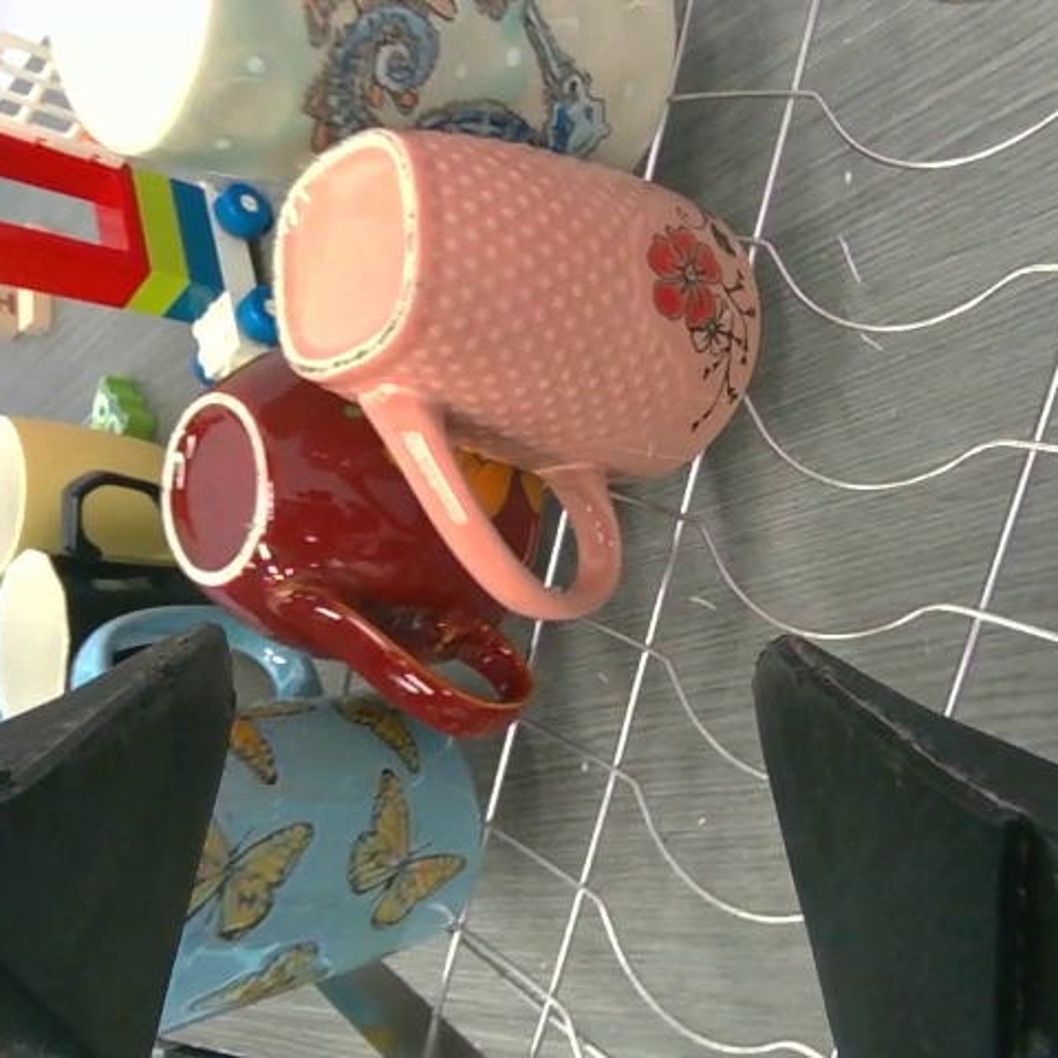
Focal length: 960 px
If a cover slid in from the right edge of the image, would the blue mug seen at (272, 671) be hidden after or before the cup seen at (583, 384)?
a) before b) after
b
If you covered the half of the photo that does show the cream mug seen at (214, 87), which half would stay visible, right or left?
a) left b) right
b
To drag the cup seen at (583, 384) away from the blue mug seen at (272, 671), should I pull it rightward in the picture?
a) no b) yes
b
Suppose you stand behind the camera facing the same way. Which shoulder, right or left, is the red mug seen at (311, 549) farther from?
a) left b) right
b
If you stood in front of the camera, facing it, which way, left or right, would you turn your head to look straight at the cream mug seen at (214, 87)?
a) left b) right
b
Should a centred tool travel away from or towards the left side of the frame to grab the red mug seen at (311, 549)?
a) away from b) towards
b
